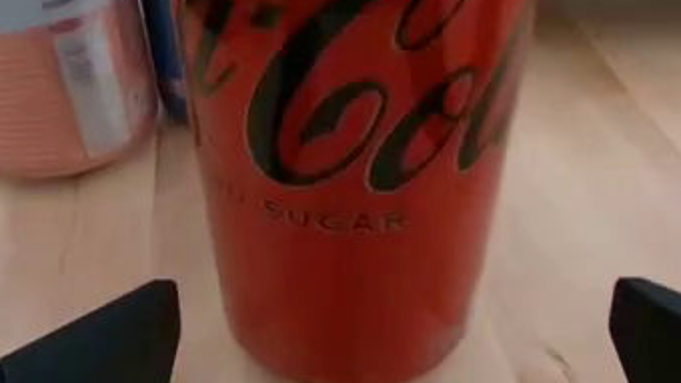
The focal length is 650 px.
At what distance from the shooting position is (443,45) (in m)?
0.09

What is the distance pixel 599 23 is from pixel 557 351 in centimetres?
19.8

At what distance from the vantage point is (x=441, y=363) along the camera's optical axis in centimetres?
16.0

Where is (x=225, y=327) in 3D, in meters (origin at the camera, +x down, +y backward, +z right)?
(0.035, -0.168, -0.030)

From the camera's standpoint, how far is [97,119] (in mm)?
203

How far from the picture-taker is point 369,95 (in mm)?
97

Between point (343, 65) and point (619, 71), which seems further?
point (619, 71)

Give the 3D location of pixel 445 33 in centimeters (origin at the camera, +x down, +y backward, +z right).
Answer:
(-2.3, -9.3, 1.5)

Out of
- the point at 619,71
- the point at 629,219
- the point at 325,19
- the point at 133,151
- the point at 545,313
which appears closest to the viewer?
the point at 325,19

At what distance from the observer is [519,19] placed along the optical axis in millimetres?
102

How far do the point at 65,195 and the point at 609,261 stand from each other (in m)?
0.17

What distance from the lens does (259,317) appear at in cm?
13.5

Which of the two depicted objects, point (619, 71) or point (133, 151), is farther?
point (619, 71)

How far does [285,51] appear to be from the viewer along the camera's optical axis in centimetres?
9.4

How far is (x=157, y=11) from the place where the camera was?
0.21 meters

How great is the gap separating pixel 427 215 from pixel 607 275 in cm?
9.3

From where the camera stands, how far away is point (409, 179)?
108mm

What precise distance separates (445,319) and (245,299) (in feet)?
0.14

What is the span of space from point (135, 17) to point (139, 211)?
0.200 ft

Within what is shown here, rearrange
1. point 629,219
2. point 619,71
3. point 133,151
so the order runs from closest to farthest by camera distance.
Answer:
point 629,219 < point 133,151 < point 619,71

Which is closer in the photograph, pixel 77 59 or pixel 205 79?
pixel 205 79

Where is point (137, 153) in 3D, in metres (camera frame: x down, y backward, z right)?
(-0.013, -0.224, -0.070)

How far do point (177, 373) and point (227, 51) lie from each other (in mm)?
91
